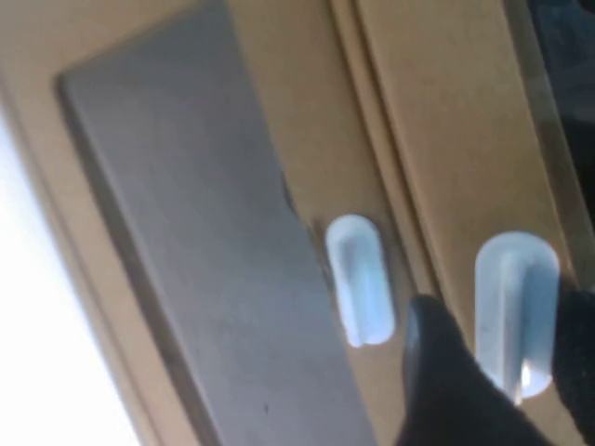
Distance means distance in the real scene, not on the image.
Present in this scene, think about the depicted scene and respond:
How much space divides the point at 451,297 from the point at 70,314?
0.527 feet

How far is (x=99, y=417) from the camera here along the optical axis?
23.1 cm

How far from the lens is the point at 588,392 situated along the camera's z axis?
0.349 ft

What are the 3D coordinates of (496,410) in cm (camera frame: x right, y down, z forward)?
(2.6, 2.3, 7.2)

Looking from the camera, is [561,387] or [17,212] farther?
[17,212]

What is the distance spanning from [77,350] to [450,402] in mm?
190

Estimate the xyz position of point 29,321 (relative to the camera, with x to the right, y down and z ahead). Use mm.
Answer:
(-99, 35, 215)

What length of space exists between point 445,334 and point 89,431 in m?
0.18

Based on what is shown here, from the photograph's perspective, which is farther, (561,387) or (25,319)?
(25,319)

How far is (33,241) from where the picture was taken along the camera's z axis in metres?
0.22

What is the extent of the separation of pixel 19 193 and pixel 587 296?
199mm

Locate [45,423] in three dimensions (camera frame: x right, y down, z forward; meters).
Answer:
(-0.091, 0.073, 0.211)

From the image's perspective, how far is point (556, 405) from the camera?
127 millimetres

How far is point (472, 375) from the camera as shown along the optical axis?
0.269 ft

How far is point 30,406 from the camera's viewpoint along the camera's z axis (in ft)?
0.68

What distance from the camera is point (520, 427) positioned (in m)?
0.07

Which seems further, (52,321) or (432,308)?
(52,321)

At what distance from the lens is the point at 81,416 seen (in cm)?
22.4

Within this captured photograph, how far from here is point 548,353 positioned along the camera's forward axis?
0.394 feet

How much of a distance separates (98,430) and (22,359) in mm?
44

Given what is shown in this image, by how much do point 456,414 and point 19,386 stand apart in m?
0.18
